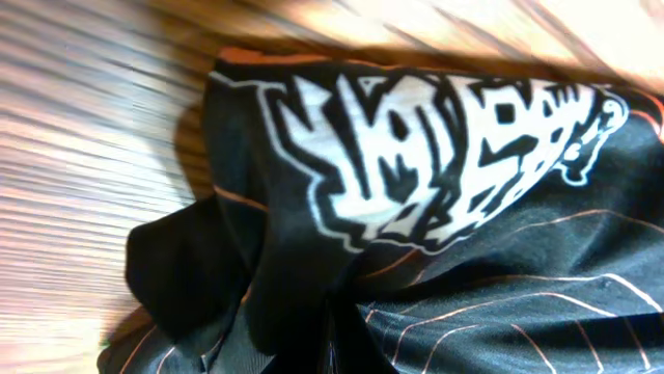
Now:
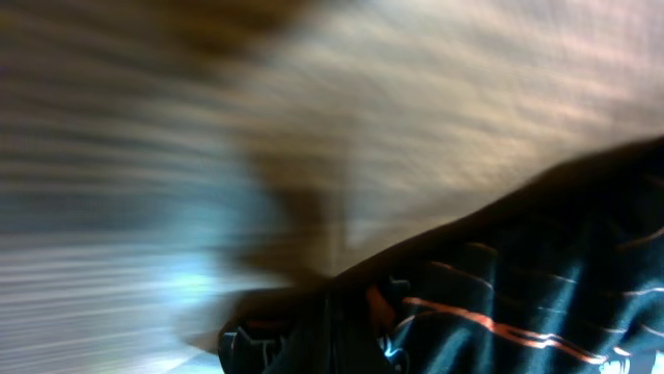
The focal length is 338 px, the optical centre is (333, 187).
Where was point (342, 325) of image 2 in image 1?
on the gripper
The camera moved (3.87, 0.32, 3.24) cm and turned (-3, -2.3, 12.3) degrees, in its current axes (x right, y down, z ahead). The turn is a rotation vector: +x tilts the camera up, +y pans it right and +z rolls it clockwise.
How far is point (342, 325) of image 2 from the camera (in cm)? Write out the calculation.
In image 1: it moves with the camera, so can't triangulate
Depth by eye ≈ 7.1 cm
